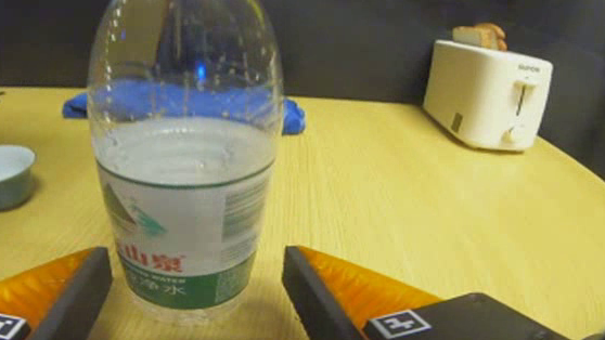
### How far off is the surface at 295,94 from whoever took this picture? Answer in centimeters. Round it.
59 centimeters

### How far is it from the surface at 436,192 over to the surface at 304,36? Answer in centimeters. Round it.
35 centimeters

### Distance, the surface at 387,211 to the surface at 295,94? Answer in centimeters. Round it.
36 centimeters

